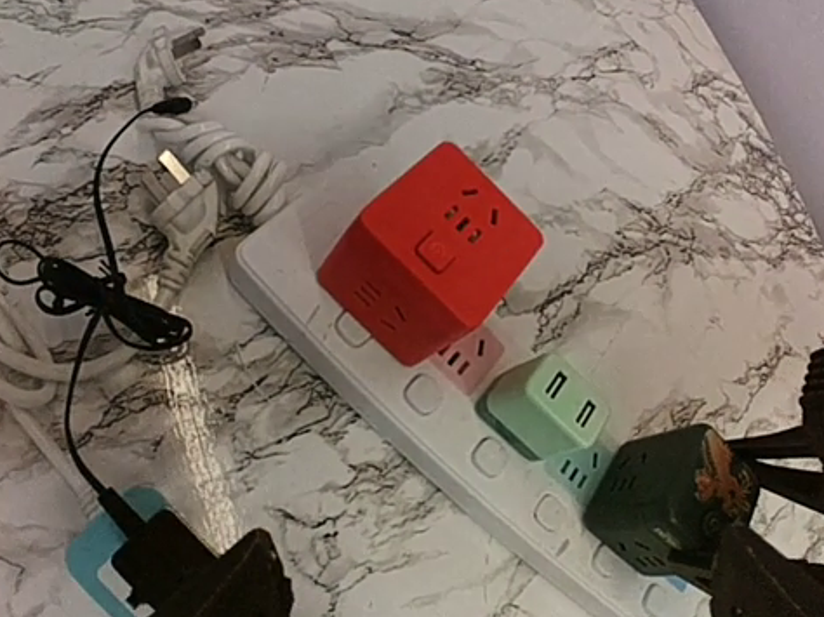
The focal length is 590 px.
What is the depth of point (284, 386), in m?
0.250
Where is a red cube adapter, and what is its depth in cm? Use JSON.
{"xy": [430, 258], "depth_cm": 20.8}
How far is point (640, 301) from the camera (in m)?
0.387
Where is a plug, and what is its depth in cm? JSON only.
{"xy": [186, 214], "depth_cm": 23.2}
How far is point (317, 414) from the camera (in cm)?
25.3
